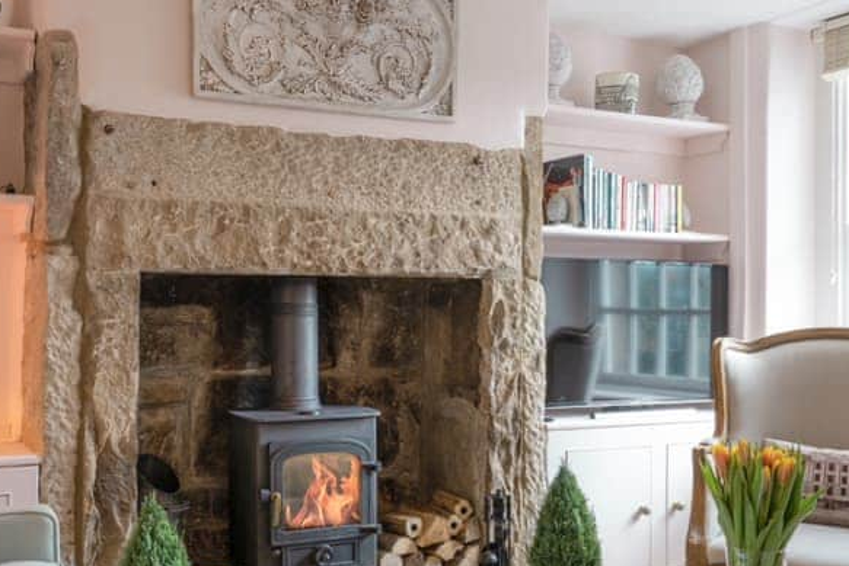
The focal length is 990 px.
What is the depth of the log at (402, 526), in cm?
369.1
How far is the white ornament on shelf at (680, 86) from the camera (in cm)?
435.2
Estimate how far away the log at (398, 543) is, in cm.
365.9
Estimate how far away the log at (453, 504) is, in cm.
380.7
